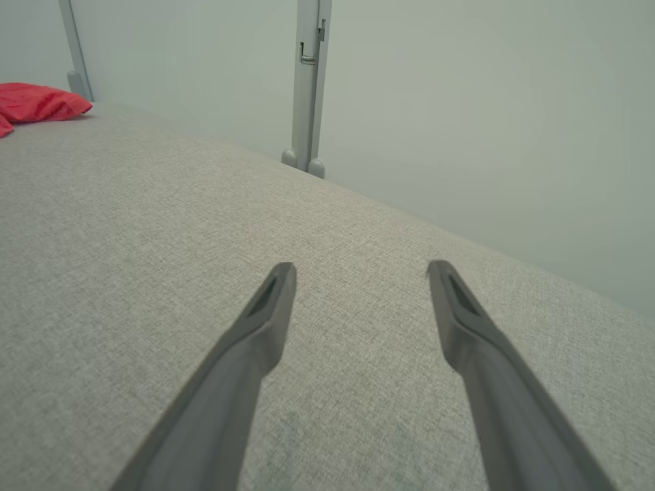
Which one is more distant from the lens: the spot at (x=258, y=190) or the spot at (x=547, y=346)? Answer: The spot at (x=258, y=190).
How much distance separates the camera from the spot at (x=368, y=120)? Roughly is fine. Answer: 612 mm.
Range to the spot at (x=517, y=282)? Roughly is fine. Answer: 241 mm.
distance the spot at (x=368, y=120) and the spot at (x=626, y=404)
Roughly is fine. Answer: 554 mm.
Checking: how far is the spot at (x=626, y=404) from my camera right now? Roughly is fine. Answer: 160 mm.
